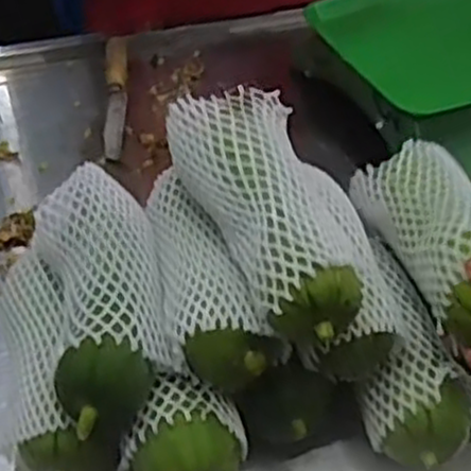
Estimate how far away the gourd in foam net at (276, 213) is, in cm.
57.8
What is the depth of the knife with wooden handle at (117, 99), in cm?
92.2
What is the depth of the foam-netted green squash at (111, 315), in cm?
59.8
